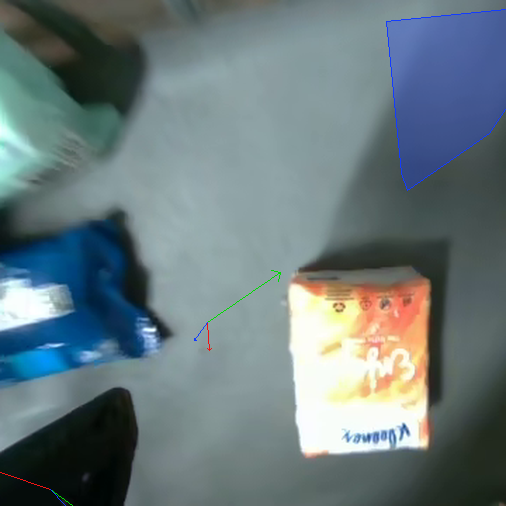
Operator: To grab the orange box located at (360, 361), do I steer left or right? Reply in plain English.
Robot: For alignment with the orange box located at (360, 361), the direction of travel is right.
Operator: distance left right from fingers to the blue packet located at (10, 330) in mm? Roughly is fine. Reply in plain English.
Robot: Centering the tool tip on the blue packet located at (10, 330) calls for a sideways translation of 115 mm left.
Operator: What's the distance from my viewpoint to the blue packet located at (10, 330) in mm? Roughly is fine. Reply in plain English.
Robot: Along the camera's viewing axis, the blue packet located at (10, 330) is 168 mm out.
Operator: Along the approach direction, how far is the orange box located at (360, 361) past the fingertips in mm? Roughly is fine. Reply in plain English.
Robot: Moving straight along its axis, the tool tip reaches the level of the orange box located at (360, 361) after 65 mm.
